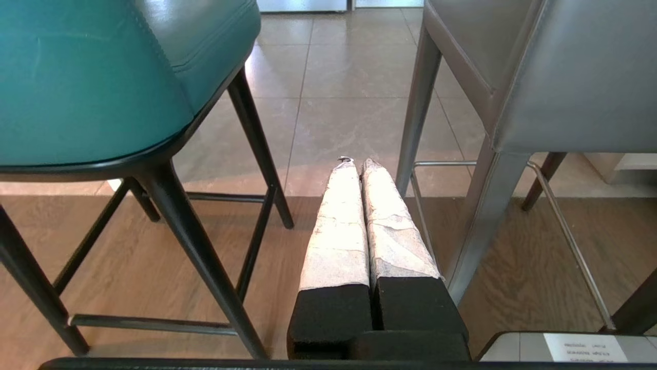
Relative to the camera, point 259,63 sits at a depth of 67 inches.
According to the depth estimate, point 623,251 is 34 inches from the camera.
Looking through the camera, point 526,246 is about 35 inches away.
